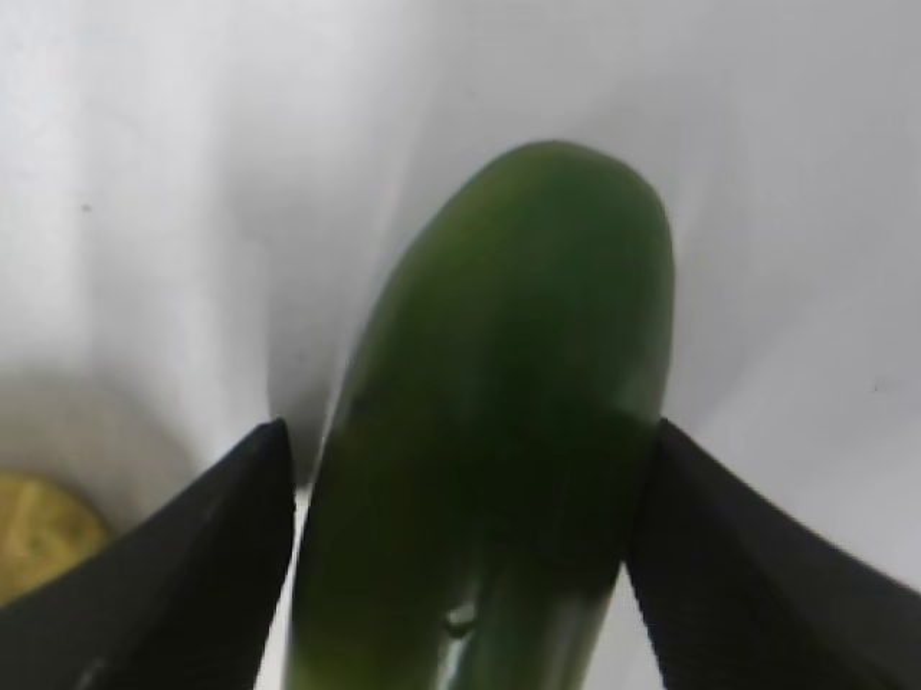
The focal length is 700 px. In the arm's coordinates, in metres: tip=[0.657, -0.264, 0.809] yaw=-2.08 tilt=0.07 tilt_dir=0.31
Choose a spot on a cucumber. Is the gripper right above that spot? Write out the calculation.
Cucumber: pixel (497, 433)
Where the gripper would land: (456, 467)
Offset right in the image ~ 0.007 m
Offset up in the image ~ 0.019 m
Image right, in the arm's axes = (cos(yaw), sin(yaw)) = (cos(-2.08), sin(-2.08)) = (-0.487, -0.873)
Image up, in the arm's axes = (-sin(yaw), cos(yaw)) = (0.873, -0.487)
Move = offset right * image right + offset up * image up = 0.007 * (-0.487, -0.873) + 0.019 * (0.873, -0.487) = (0.013, -0.015) m
Target = tip + move = (0.657, -0.264) + (0.013, -0.015) = (0.670, -0.279) m
Distance to move = sqrt(0.013**2 + (-0.015)**2) = 0.01985 m
Lined up (within 0.02 m)? 0.01985 < 0.02, so yes
